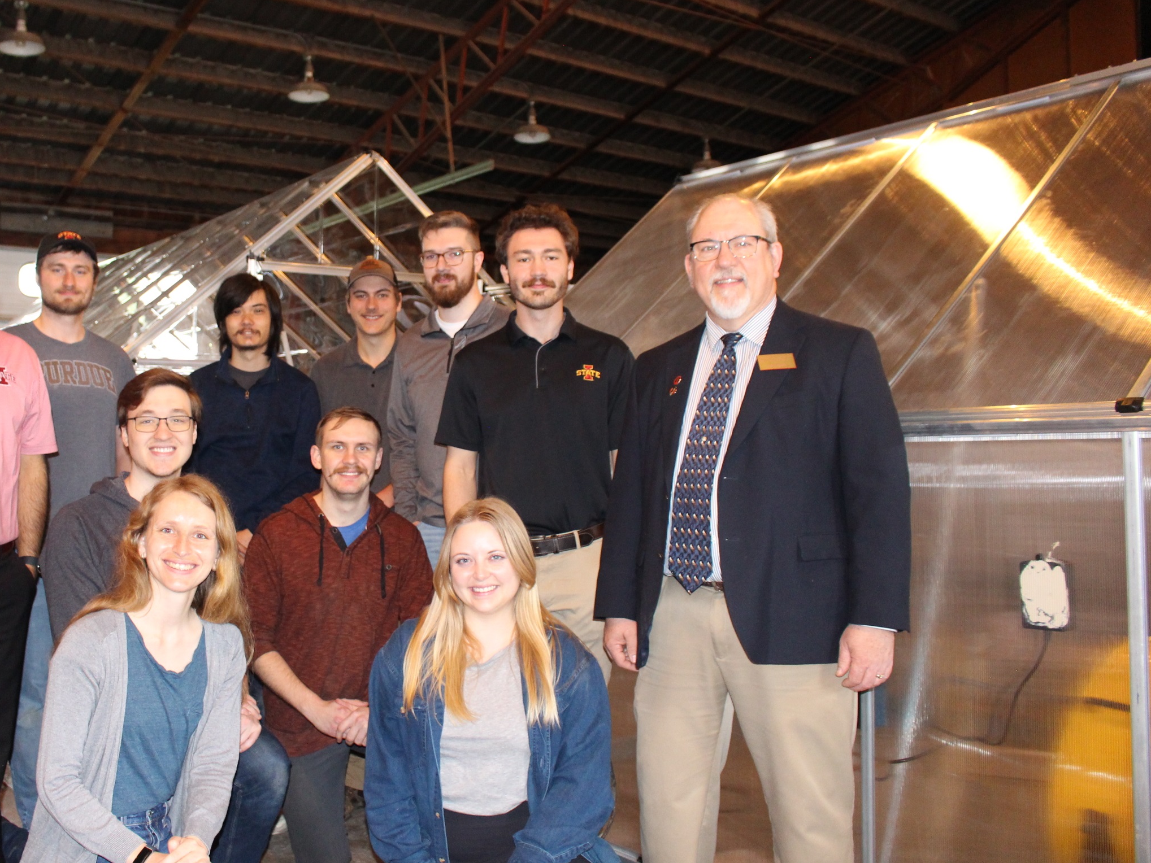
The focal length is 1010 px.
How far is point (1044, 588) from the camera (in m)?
2.69
